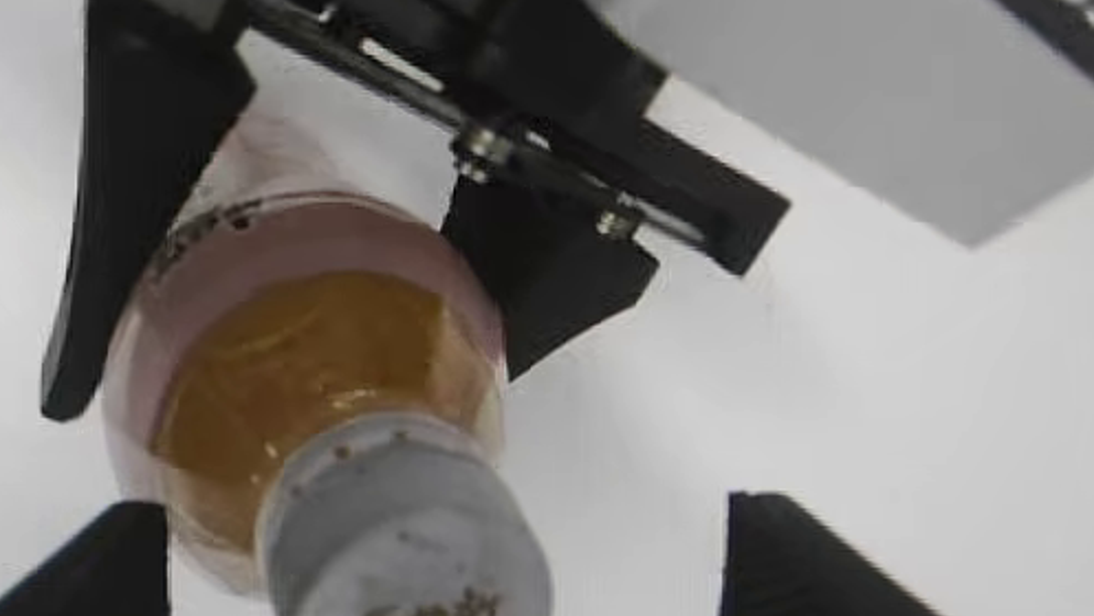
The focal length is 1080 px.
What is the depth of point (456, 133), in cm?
15.9
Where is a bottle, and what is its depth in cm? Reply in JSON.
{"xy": [307, 375], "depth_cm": 13.1}
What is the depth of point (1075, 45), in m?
0.11
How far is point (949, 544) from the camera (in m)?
0.43
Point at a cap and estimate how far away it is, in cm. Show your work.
Position in the image: (403, 564)
Opposite edges: (276, 608), (531, 535)
Size in pixels = √((531 - 276)² + (608 - 535)²) = 265 px
Actual size ≈ 2.6 cm
Depth = focal length × actual size / size in pixels = 1080 × 2.6 / 265 = 10.6 cm
